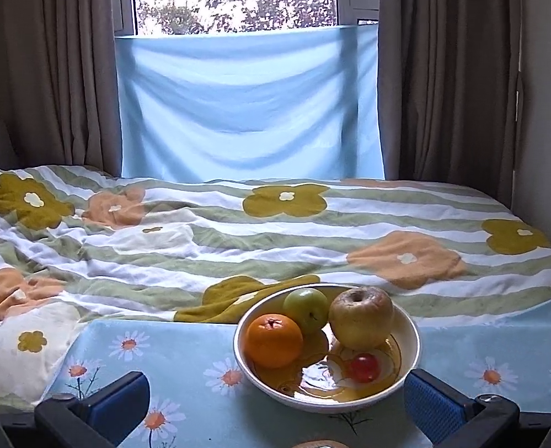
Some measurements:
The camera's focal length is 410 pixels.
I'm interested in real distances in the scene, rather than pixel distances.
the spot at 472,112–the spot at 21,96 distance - 187 cm
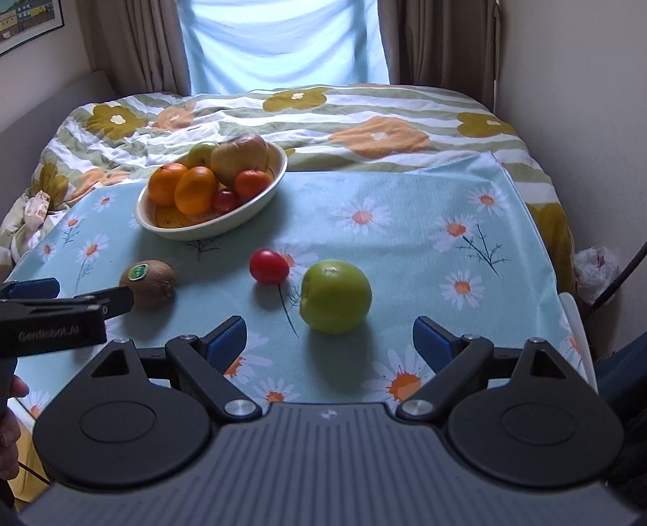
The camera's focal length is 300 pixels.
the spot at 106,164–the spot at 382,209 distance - 118 cm
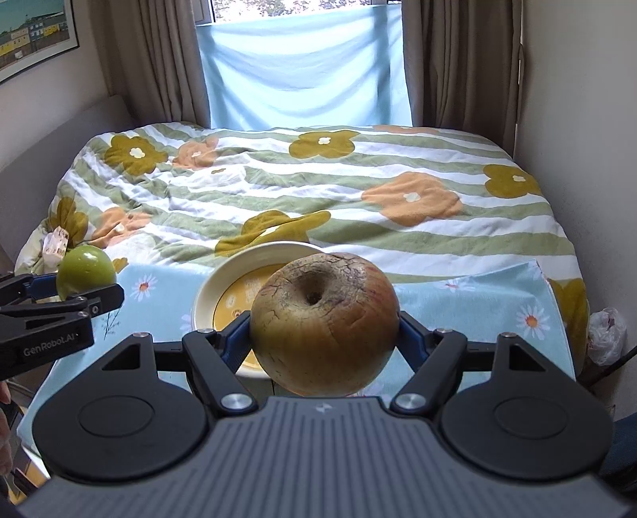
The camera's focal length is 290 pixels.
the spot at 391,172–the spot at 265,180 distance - 43 cm
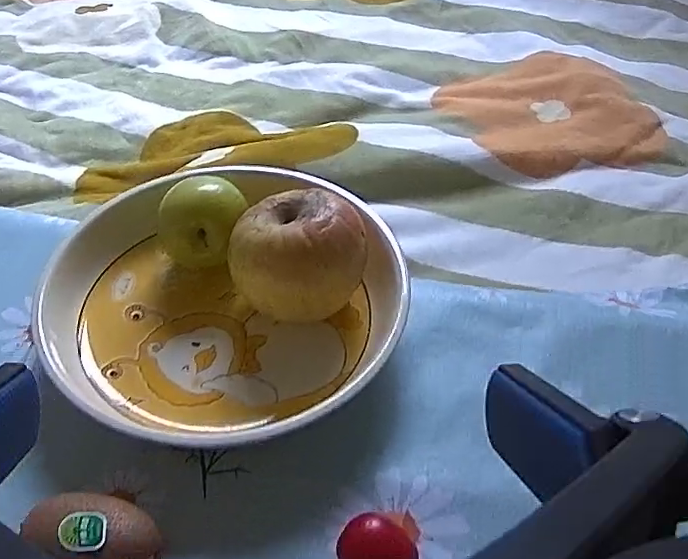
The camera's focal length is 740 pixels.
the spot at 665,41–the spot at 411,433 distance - 91 cm
